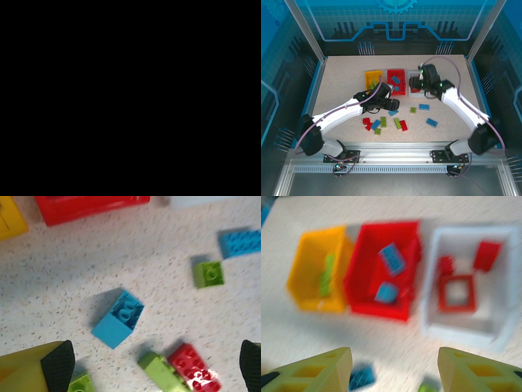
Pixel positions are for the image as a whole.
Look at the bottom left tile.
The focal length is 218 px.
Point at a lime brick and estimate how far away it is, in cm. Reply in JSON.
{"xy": [164, 379], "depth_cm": 22.5}
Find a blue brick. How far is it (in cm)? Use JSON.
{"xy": [118, 318], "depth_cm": 22.5}
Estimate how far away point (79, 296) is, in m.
0.244
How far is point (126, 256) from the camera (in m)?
0.269
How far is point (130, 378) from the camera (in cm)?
24.5
